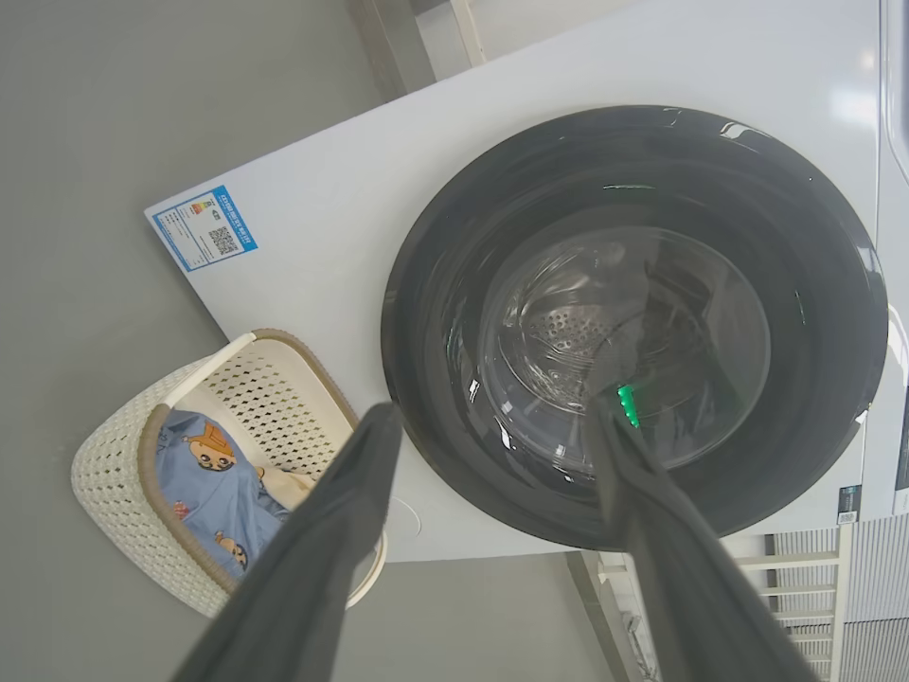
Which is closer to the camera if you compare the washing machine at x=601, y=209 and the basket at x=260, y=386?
I'd say the washing machine.
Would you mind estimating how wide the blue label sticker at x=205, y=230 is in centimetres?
Just about 6.4 cm.
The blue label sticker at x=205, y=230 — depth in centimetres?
46.7 cm, roughly.
